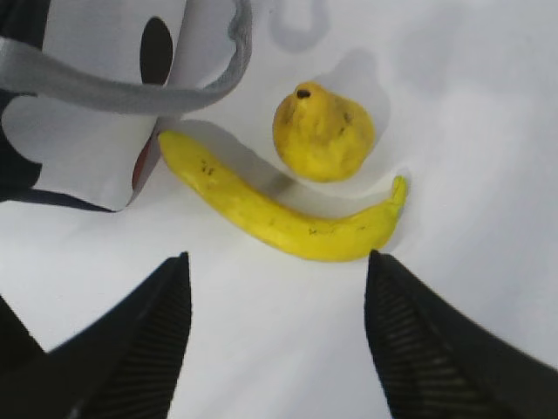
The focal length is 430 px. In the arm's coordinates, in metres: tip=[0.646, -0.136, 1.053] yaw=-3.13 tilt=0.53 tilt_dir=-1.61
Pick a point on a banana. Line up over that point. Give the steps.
Banana: at (345, 239)
Going straight down, the gripper lands at: (263, 253)
Offset right in the picture ≈ 0.061 m
Offset up in the picture ≈ 0.011 m
Picture right, in the arm's axes = (cos(yaw), sin(yaw)) = (cos(-3.13), sin(-3.13)) = (-1.000, -0.012)
Picture up, in the arm's axes = (-sin(yaw), cos(yaw)) = (0.012, -1.000)
Move = offset right × picture right + offset up × picture up = 0.061 × (-1.000, -0.012) + 0.011 × (0.012, -1.000) = (-0.061, -0.012) m
New position = tip + move = (0.646, -0.136) + (-0.061, -0.012) = (0.585, -0.148) m
Distance to move = √((-0.061)² + (-0.012)²) = 0.062 m
Already lined up (within 0.02 m)? 0.062 ≥ 0.02, so no
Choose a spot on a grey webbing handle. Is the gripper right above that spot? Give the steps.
Grey webbing handle: at (30, 72)
Going straight down, the gripper lands at: (263, 253)
Offset right in the picture ≈ -0.092 m
Offset up in the picture ≈ 0.077 m
Picture right, in the arm's axes = (cos(yaw), sin(yaw)) = (cos(-3.13), sin(-3.13)) = (-1.000, -0.012)
Picture up, in the arm's axes = (-sin(yaw), cos(yaw)) = (0.012, -1.000)
Move = offset right × picture right + offset up × picture up = -0.092 × (-1.000, -0.012) + 0.077 × (0.012, -1.000) = (0.093, -0.076) m
New position = tip + move = (0.646, -0.136) + (0.093, -0.076) = (0.739, -0.212) m
Distance to move = √(0.093² + (-0.076)²) = 0.120 m
Lined up (within 0.02 m)? 0.120 ≥ 0.02, so no
